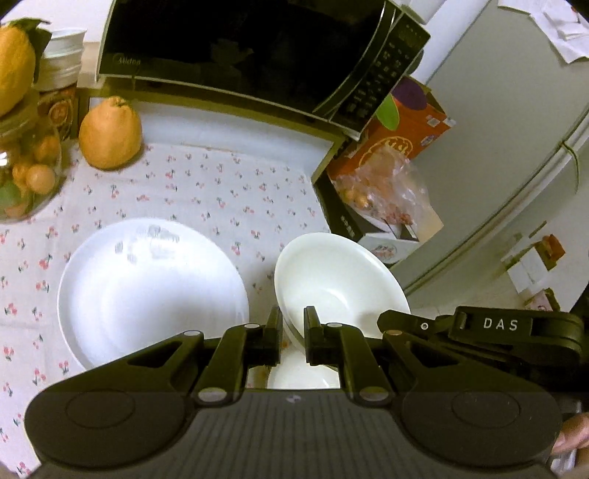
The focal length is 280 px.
**Is it the floral tablecloth near x=206, y=192 or the large white plate near x=147, y=290 that's farther from the camera?
A: the large white plate
B: the floral tablecloth**
B: the floral tablecloth

**The white bowl near x=339, y=279 and the black microwave near x=250, y=51: which is further from the camera?
A: the black microwave
B: the white bowl**
A: the black microwave

**Depth estimate for the orange citrus fruit near x=110, y=136, please.
A: 11 centimetres
B: 17 centimetres
C: 26 centimetres**
C: 26 centimetres

**In this picture, how far from the camera is pixel x=274, y=72?
A: 7 centimetres
B: 3 centimetres
C: 32 centimetres
D: 15 centimetres**
C: 32 centimetres

